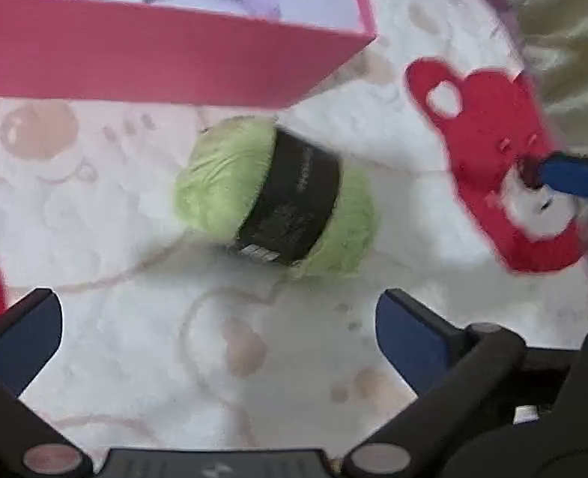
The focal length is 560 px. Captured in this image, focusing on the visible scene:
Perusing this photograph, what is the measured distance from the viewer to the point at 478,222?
453 mm

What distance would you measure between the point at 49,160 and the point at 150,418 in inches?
6.21

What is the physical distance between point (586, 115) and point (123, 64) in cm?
71.9

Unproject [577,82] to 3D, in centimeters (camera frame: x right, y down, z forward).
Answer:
(45.0, -22.3, 76.9)

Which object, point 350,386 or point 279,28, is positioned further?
point 350,386

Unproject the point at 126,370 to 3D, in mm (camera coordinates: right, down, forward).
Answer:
(-90, 74, 295)

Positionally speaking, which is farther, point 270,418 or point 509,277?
point 509,277

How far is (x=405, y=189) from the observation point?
16.65 inches

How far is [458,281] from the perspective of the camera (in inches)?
16.85

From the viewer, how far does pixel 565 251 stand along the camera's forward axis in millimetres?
505

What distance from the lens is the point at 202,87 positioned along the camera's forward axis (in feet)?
1.06

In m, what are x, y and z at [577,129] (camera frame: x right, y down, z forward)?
(0.437, -0.150, 0.767)

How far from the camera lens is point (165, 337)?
311 millimetres

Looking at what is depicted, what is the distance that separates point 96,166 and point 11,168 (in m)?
0.05

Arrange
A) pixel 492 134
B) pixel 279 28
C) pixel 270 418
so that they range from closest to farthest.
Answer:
pixel 279 28 < pixel 270 418 < pixel 492 134

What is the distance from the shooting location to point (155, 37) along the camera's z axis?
0.25 meters

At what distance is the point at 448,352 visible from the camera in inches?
4.21

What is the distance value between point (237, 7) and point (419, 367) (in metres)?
0.33

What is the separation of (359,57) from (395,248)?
0.16m

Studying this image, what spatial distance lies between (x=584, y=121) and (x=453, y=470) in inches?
32.78

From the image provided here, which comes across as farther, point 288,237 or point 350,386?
point 350,386

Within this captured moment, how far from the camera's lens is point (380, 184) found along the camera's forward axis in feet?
1.35

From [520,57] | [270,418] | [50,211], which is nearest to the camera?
[50,211]
